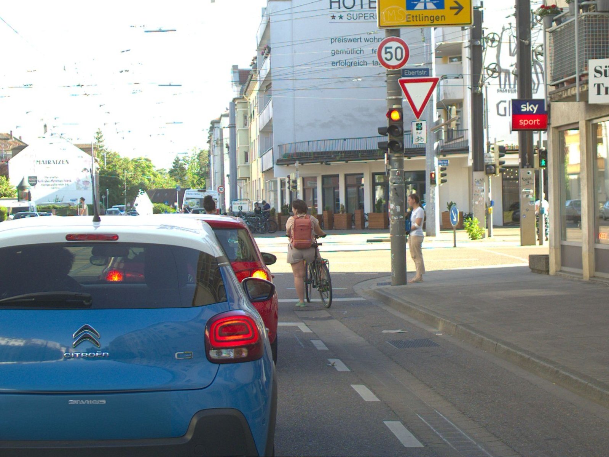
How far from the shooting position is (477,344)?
47.3ft

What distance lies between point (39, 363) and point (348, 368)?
734cm

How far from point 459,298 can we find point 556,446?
10644 mm

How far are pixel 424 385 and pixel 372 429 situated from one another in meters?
2.38

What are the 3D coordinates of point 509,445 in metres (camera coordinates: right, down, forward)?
(1.34, 1.41, 8.58)

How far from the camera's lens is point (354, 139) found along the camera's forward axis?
74.1 metres

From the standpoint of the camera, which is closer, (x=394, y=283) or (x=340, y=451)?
(x=340, y=451)

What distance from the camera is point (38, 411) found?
5533 millimetres

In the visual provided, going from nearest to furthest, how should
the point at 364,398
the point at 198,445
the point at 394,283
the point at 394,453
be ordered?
the point at 198,445
the point at 394,453
the point at 364,398
the point at 394,283

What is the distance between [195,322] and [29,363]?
73cm

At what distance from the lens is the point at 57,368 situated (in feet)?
18.2

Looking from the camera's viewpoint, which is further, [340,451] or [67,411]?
[340,451]

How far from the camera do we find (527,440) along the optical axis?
339 inches

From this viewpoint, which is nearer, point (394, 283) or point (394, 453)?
point (394, 453)

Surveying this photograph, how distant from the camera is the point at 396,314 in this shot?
1872cm

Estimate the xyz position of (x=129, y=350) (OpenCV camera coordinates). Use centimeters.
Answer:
(-75, 52, 560)

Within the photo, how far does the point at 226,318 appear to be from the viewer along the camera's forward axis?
230 inches

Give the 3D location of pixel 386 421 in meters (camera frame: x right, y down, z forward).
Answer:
(0.59, 1.40, 9.53)

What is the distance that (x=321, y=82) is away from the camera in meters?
73.9

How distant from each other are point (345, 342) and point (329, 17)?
60058 millimetres

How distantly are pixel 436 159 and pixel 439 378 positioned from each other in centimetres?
5692

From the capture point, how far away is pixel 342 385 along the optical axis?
11496 millimetres

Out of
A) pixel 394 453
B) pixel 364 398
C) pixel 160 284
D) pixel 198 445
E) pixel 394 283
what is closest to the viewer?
pixel 198 445
